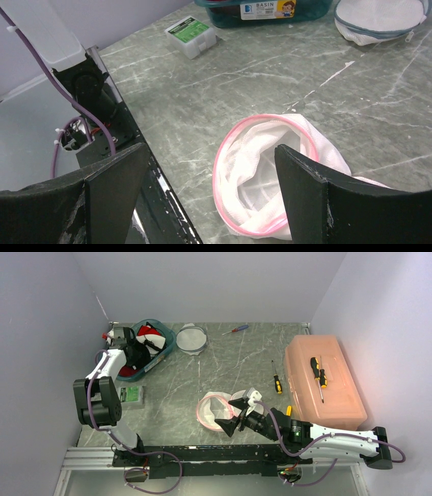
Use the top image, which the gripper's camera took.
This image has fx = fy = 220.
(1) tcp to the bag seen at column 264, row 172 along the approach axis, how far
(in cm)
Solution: 8.0 centimeters
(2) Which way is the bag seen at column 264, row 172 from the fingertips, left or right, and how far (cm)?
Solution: 7.7 centimeters right
